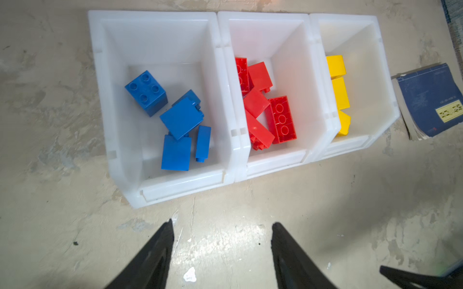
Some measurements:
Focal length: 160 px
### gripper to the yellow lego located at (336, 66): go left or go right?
Right.

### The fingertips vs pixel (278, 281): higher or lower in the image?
Higher.

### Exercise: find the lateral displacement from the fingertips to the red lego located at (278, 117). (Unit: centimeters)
Right: 8.6 centimeters.

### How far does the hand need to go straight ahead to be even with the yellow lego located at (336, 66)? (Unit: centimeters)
Approximately 22.6 centimeters.

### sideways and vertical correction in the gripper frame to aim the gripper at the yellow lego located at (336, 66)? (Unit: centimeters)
Right: 19.1 centimeters; up: 6.8 centimeters.

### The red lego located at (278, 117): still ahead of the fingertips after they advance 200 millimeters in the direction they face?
No.

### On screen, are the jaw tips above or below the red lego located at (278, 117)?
Below.

